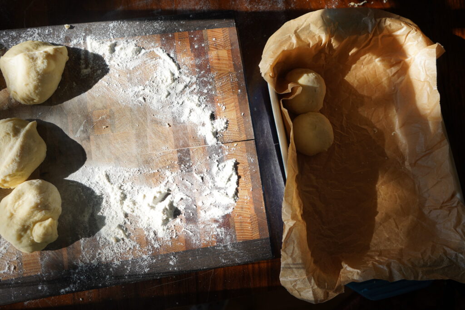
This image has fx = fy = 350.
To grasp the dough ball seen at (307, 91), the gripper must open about 5.6 cm.
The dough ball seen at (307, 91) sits 45.6 cm from the camera.
